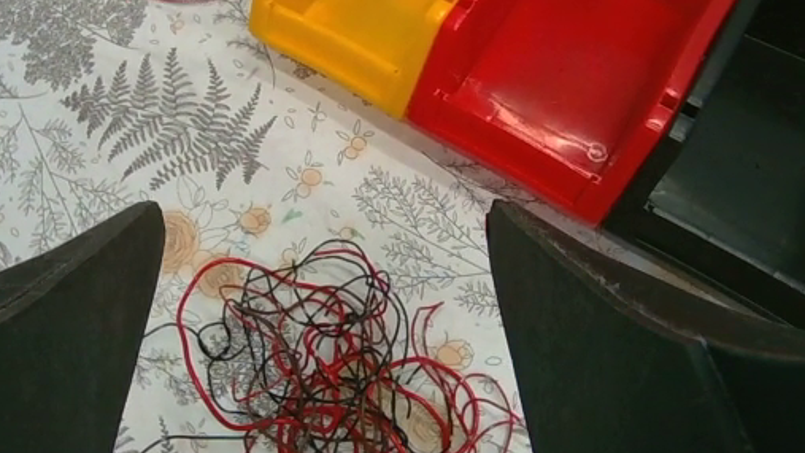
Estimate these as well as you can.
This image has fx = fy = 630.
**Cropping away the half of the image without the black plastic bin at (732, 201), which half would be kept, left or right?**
Right.

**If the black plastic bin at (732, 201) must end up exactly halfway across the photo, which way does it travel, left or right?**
Left.

